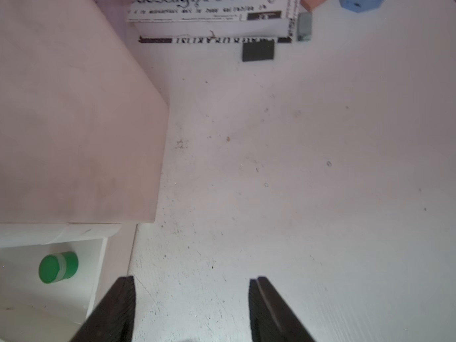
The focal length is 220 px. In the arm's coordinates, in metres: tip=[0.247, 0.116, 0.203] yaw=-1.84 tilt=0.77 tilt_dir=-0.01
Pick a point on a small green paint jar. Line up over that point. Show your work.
Small green paint jar: at (59, 265)
Going straight down, the gripper lands at: (234, 252)
Gap right in the picture ≈ -0.227 m
Gap up in the picture ≈ -0.020 m
Picture right, in the arm's axes = (cos(yaw), sin(yaw)) = (cos(-1.84), sin(-1.84)) = (-0.266, -0.964)
Picture up, in the arm's axes = (-sin(yaw), cos(yaw)) = (0.964, -0.266)
Move = gap right × picture right + gap up × picture up = -0.227 × (-0.266, -0.964) + (-0.020) × (0.964, -0.266) = (0.041, 0.224) m
Target = tip + move = (0.247, 0.116) + (0.041, 0.224) = (0.288, 0.340) m
Distance to move = √(0.041² + 0.224²) = 0.228 m
Lined up to begin with (within 0.02 m)? 0.228 ≥ 0.02, so no
